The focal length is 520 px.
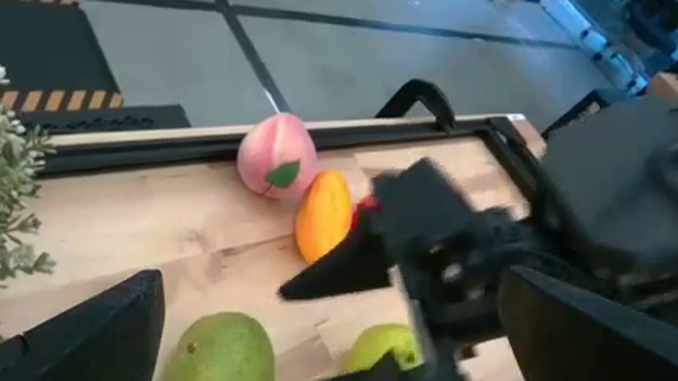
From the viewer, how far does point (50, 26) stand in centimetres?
168.4

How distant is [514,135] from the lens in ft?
2.944

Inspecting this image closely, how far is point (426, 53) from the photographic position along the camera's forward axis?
3.183m

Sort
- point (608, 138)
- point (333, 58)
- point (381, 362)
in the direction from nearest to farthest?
point (608, 138) < point (381, 362) < point (333, 58)

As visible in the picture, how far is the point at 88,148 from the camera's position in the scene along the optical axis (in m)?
0.430

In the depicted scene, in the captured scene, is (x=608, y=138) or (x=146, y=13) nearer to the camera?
(x=608, y=138)

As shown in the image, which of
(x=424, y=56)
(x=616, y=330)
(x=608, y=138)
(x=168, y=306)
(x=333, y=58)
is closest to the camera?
(x=616, y=330)

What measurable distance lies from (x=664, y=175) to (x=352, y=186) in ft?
1.396

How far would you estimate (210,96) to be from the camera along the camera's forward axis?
75.78 inches

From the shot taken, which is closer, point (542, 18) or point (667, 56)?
point (667, 56)

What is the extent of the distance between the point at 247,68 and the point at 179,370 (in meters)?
1.964

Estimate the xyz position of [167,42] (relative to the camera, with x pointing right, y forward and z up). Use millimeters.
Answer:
(-676, 1979, 579)

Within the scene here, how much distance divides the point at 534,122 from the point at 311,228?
3.253 meters

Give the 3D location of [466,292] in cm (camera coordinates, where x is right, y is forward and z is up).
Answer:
(6.0, 25.6, -4.9)

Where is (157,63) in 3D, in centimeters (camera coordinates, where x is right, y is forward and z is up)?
(-67.9, 187.9, 47.4)

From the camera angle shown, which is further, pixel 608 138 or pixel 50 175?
pixel 50 175

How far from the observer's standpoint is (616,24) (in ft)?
15.609

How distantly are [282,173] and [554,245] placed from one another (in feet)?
0.897

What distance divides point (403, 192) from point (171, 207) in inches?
10.40

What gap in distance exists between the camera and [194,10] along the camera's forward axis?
2216 millimetres

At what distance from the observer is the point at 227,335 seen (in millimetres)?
334

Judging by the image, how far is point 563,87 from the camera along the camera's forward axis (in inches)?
163.76

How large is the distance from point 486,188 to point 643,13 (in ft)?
15.191
